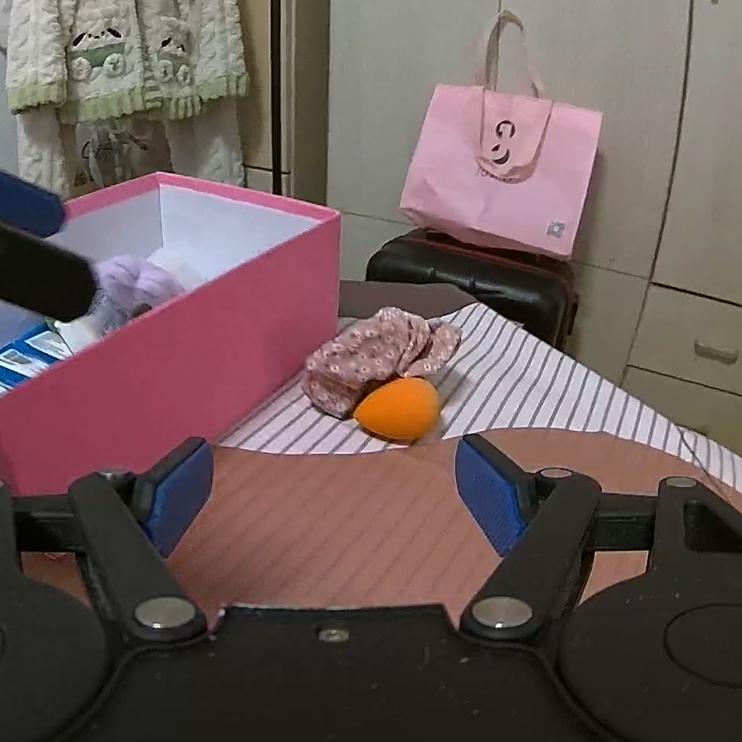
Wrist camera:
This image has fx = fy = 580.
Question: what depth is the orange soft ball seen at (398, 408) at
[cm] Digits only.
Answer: 34.9

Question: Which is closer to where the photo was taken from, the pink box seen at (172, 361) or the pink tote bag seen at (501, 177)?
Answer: pink box

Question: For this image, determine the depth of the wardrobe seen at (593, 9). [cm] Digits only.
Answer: 80.6

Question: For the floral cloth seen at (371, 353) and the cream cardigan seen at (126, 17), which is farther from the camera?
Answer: cream cardigan

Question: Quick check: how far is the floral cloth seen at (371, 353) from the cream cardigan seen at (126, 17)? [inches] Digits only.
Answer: 40.3

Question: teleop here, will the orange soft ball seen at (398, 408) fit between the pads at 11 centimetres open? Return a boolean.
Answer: True

